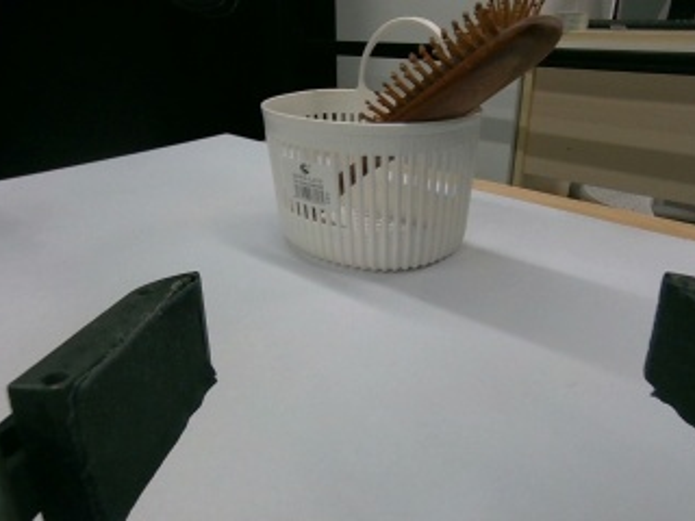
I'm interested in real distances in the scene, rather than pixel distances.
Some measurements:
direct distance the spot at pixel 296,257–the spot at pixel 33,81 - 124.0 cm
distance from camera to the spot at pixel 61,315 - 29.2 cm
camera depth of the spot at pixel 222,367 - 24.1 cm
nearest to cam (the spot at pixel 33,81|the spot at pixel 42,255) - the spot at pixel 42,255
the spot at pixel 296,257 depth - 34.8 cm
